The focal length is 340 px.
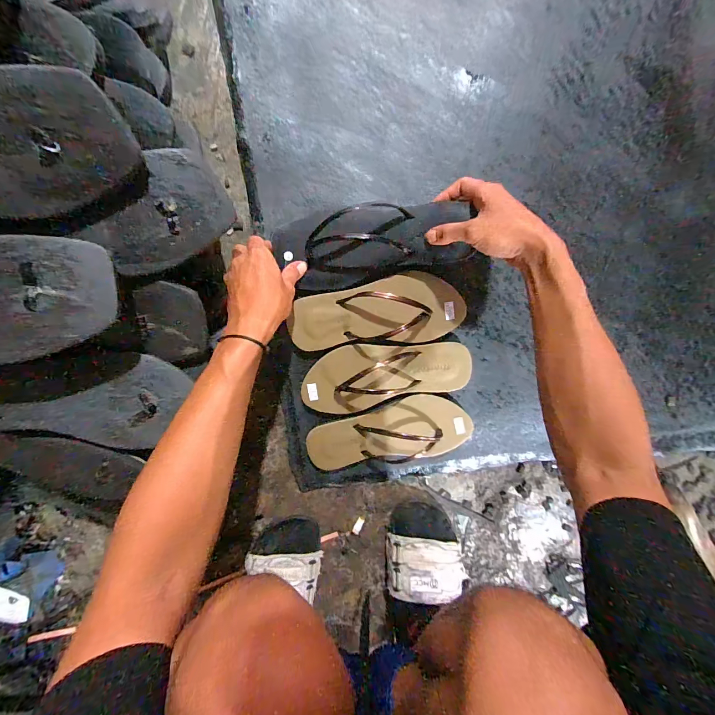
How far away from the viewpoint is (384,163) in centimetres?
45.0

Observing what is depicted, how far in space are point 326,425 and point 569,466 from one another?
30.0 cm

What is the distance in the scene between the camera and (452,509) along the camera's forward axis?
0.541 metres

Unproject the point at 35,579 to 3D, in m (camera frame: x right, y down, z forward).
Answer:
(-0.477, 0.329, 0.507)

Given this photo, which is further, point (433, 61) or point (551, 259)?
point (433, 61)

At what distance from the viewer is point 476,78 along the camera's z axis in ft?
1.408

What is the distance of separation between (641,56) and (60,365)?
0.754 m

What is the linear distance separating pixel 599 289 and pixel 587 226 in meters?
0.089

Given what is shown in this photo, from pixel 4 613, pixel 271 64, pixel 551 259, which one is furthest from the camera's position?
pixel 4 613

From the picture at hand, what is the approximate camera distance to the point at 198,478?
27.8 cm

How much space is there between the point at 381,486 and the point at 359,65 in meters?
0.587

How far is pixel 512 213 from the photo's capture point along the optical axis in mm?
365

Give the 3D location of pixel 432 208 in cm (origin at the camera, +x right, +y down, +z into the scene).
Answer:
(9.0, -18.0, 41.4)

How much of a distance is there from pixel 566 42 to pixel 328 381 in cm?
52.9

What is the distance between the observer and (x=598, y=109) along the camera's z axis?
17.25 inches

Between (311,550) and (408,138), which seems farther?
(311,550)

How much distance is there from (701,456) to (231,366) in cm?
68.1

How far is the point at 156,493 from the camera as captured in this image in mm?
261

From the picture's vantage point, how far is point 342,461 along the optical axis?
516 millimetres

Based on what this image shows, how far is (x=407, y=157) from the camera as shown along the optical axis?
0.448 m

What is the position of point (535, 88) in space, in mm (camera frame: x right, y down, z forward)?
(225, -339, 433)

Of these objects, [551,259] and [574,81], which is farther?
[574,81]

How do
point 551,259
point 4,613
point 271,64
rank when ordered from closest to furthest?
point 551,259 → point 271,64 → point 4,613
